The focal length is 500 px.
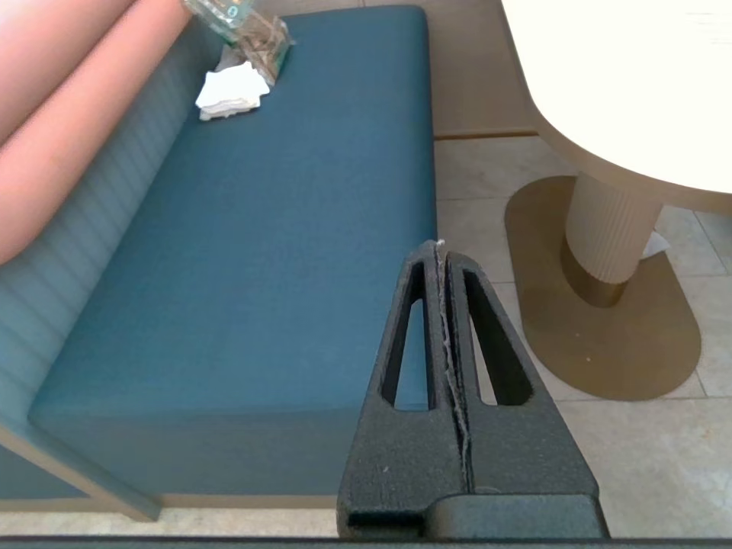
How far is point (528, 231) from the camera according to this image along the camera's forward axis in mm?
1356

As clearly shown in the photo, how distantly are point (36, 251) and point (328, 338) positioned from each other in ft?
1.312

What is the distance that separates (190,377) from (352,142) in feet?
1.677

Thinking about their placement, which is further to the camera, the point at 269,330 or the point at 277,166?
the point at 277,166

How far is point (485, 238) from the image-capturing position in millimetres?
1368

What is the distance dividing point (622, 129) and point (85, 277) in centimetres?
72.7

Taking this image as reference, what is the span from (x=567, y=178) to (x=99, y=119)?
1.241 meters

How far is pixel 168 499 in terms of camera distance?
91.8 cm

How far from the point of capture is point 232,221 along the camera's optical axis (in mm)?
820

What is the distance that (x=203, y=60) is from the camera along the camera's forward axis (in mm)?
1144

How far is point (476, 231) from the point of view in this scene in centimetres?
138.6

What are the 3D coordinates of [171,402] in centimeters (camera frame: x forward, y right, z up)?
(60.6, -23.2, -15.4)

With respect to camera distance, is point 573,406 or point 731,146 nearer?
point 731,146

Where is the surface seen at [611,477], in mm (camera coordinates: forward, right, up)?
(929, 477, -394)

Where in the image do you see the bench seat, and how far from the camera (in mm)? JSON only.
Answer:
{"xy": [269, 252], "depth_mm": 761}

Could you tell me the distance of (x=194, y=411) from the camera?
602mm

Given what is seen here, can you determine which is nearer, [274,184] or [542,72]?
[542,72]

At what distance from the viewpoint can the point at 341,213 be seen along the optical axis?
0.796m
